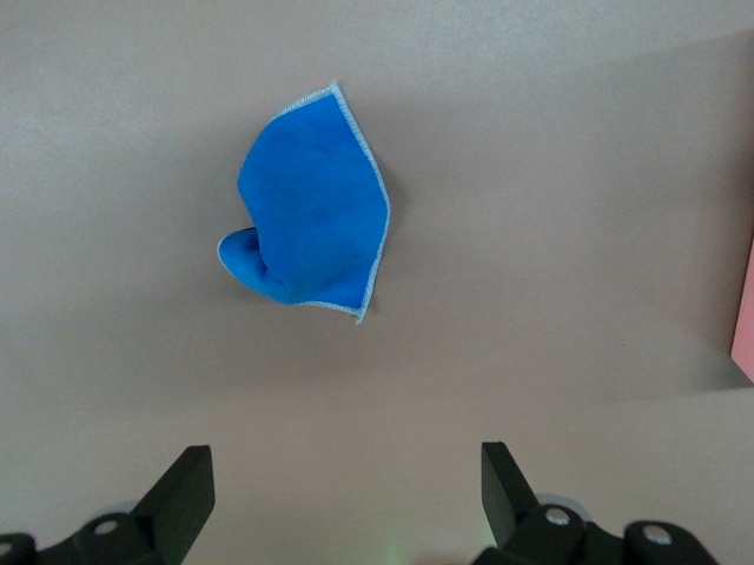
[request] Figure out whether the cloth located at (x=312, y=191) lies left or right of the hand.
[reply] Left
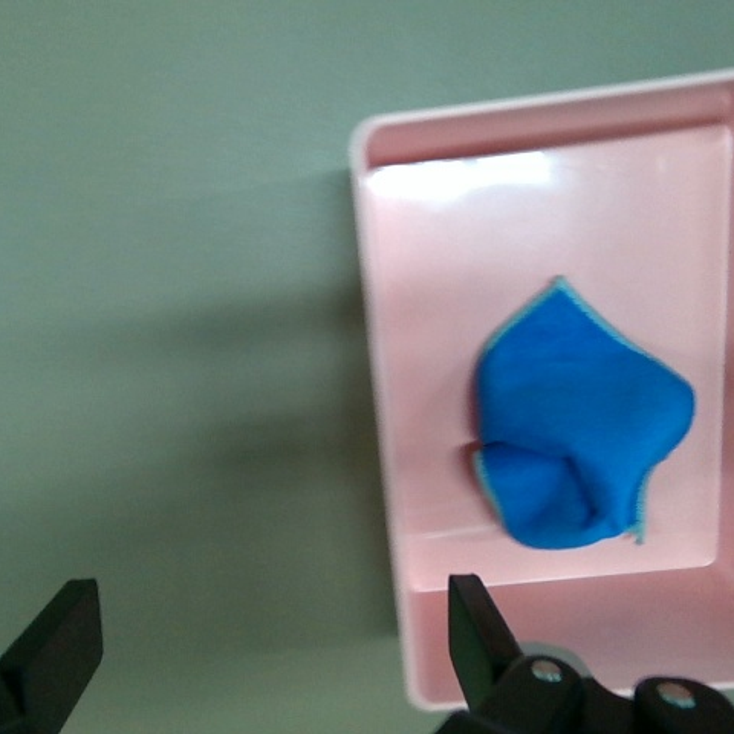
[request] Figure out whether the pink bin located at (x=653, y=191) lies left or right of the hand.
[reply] Right
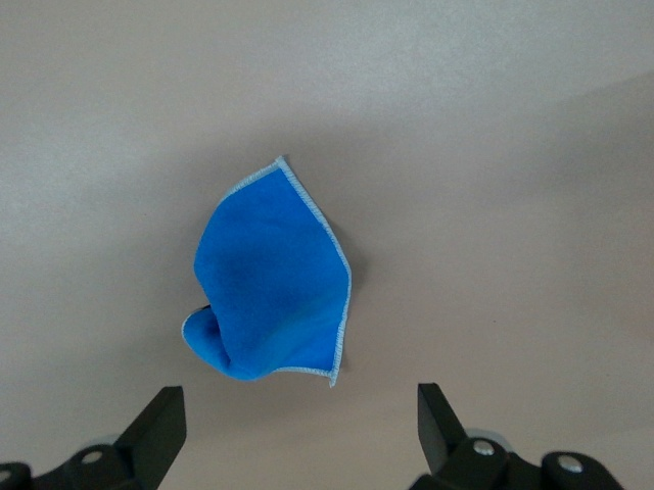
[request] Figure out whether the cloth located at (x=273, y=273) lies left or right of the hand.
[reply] Left
